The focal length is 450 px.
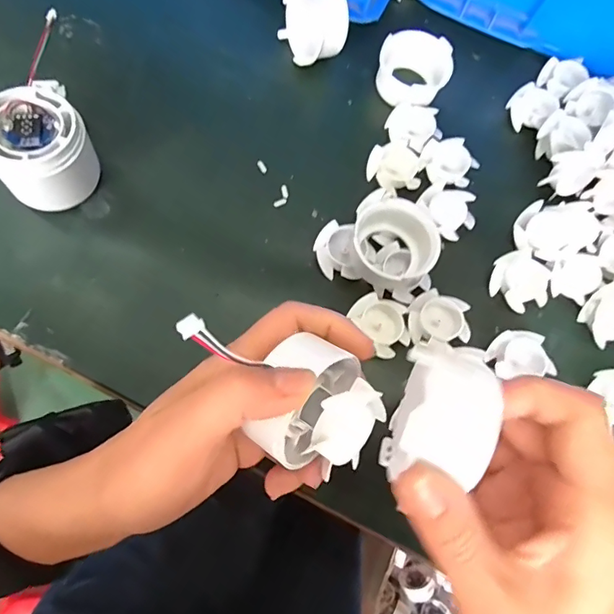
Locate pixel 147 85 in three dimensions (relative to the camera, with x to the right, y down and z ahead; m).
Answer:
(-0.121, -0.169, 0.337)

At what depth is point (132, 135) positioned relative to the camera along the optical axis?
1.049 feet

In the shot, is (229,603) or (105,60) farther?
(229,603)

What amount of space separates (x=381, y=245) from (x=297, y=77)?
160 millimetres

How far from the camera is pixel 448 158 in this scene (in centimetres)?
34.1

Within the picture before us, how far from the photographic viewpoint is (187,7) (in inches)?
14.08

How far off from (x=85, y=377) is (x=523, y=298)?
0.968 feet

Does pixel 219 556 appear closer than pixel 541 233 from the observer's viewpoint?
No

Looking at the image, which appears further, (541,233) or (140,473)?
(541,233)

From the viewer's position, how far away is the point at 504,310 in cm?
32.0

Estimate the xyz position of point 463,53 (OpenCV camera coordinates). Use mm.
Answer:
(130, -211, 380)

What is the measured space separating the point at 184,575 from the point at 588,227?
1.391 feet

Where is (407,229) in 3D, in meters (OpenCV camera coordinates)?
(0.064, -0.050, 0.292)

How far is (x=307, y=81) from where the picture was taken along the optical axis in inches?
14.21

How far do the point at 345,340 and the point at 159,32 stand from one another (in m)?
0.30

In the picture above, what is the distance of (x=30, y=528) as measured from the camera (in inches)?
7.07

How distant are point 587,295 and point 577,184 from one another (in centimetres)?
8.3

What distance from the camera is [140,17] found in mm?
352

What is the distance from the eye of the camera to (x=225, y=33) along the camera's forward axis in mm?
359

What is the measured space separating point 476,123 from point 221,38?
21.4cm

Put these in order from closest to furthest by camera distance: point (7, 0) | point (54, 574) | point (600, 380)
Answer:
point (54, 574) < point (600, 380) < point (7, 0)

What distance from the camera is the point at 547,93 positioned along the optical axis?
367 millimetres

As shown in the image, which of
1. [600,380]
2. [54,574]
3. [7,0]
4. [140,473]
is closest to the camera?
[140,473]
